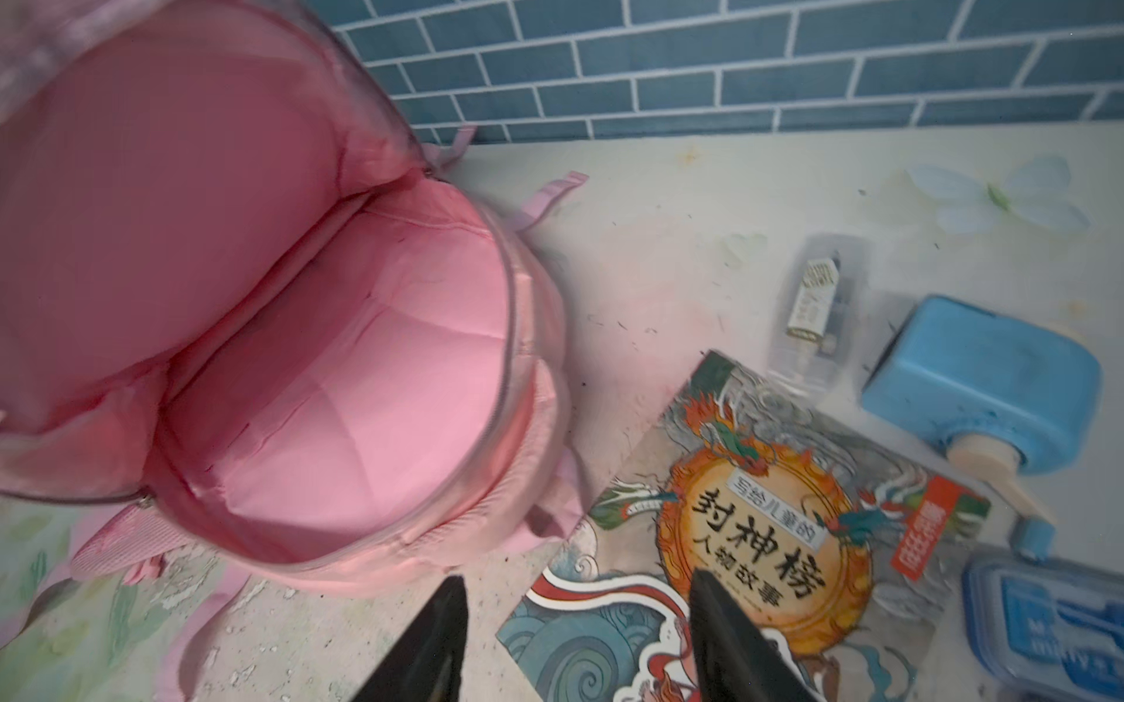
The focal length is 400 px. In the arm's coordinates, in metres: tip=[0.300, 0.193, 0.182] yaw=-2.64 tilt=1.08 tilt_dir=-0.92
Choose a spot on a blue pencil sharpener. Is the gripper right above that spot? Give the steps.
Blue pencil sharpener: at (981, 381)
Going straight down, the gripper lands at: (644, 627)
Gap right in the image: about 0.189 m
Gap up in the image: about 0.095 m
Image right, in the arm's axes = (cos(yaw), sin(yaw)) = (cos(-2.64), sin(-2.64)) = (-0.877, -0.481)
Image up, in the arm's axes = (-sin(yaw), cos(yaw)) = (0.481, -0.877)
Move = gap right * image right + gap up * image up = 0.189 * (-0.877, -0.481) + 0.095 * (0.481, -0.877) = (-0.120, -0.174) m
Target = tip + move = (0.300, 0.193) + (-0.120, -0.174) = (0.180, 0.019) m
Length of the move = sqrt((-0.120)^2 + (-0.174)^2) = 0.211 m
Lined up (within 0.02 m)? 0.211 >= 0.02, so no
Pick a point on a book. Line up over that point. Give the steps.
Book: at (751, 491)
Going straight down, the gripper lands at: (644, 627)
Gap right in the image: about 0.076 m
Gap up in the image: about 0.068 m
Image right, in the arm's axes = (cos(yaw), sin(yaw)) = (cos(-2.64), sin(-2.64)) = (-0.877, -0.481)
Image up, in the arm's axes = (-sin(yaw), cos(yaw)) = (0.481, -0.877)
Move = gap right * image right + gap up * image up = 0.076 * (-0.877, -0.481) + 0.068 * (0.481, -0.877) = (-0.034, -0.096) m
Target = tip + move = (0.300, 0.193) + (-0.034, -0.096) = (0.266, 0.097) m
Length of the move = sqrt((-0.034)^2 + (-0.096)^2) = 0.102 m
Lined up before moving (within 0.02 m)? 0.102 >= 0.02, so no
